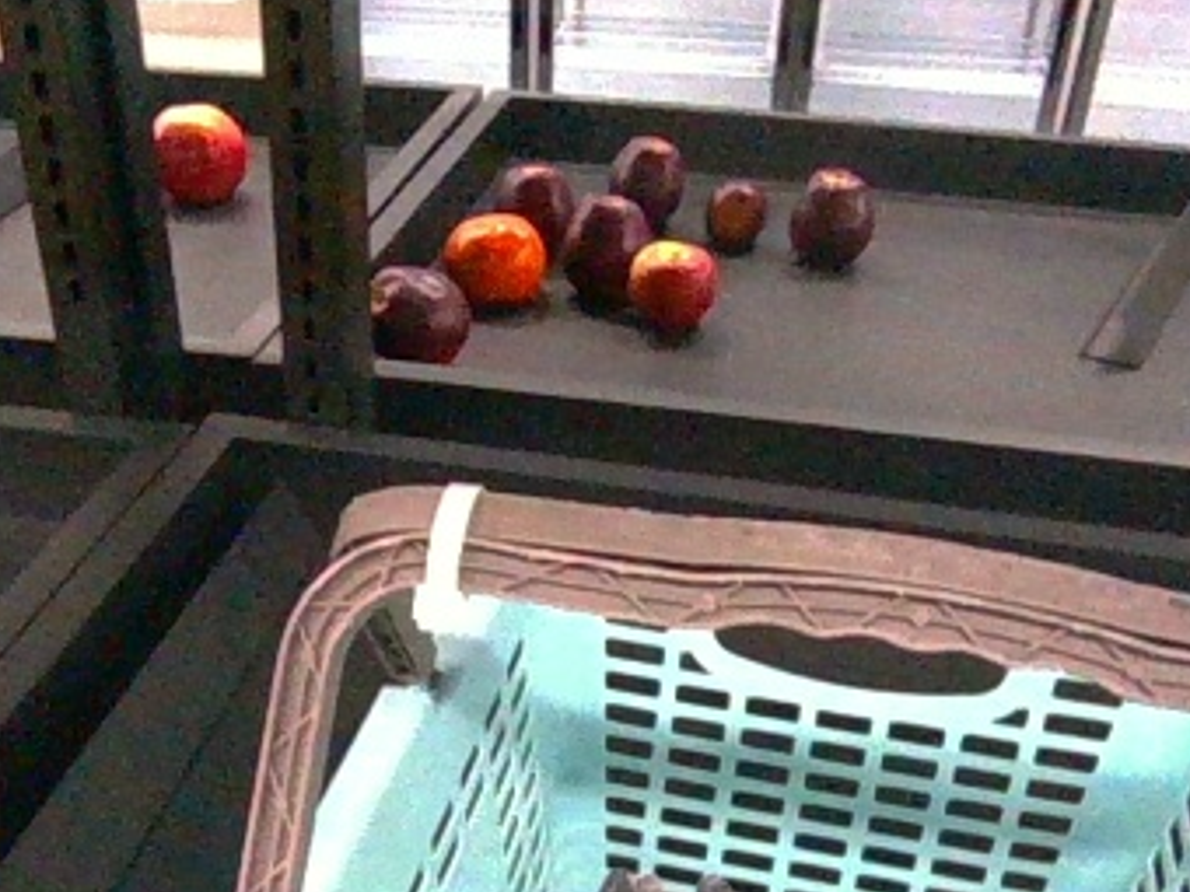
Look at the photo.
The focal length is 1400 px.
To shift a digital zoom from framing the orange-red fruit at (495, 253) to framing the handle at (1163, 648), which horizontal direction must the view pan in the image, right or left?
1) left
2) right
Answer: 2) right
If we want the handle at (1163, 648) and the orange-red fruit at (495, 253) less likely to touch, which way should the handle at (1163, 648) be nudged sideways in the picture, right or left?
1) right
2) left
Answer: 1) right
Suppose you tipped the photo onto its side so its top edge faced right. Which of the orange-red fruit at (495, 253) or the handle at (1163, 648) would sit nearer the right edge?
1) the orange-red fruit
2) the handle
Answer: 1) the orange-red fruit
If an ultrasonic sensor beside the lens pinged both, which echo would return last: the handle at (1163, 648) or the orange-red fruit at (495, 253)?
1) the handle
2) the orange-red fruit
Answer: 2) the orange-red fruit
